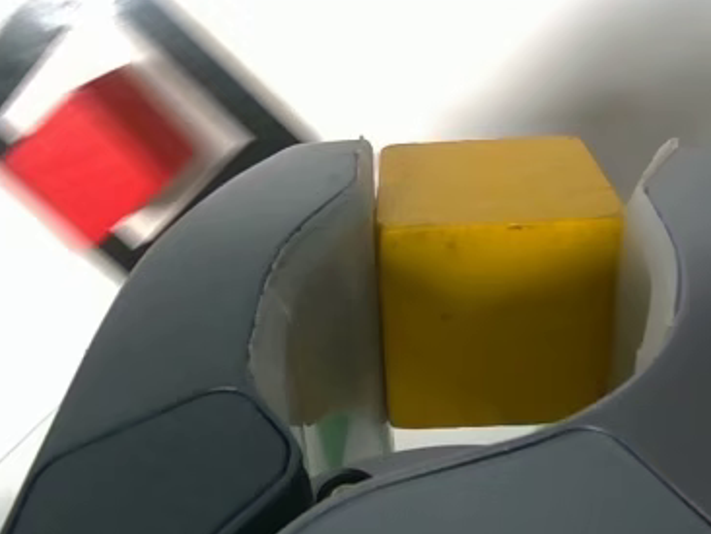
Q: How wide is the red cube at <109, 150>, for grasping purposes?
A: Approximately 0.052 m.
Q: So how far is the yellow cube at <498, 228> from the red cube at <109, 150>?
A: Approximately 0.167 m.
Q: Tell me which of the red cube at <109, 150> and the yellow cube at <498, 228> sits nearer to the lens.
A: The yellow cube.
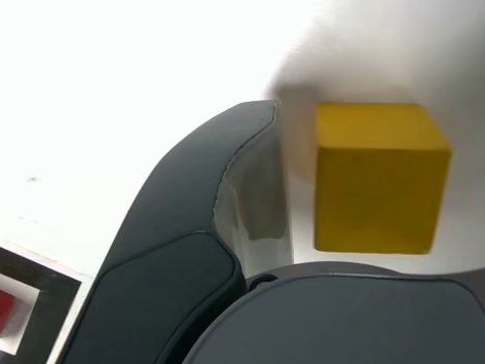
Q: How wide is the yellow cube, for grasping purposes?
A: Approximately 0.039 m.
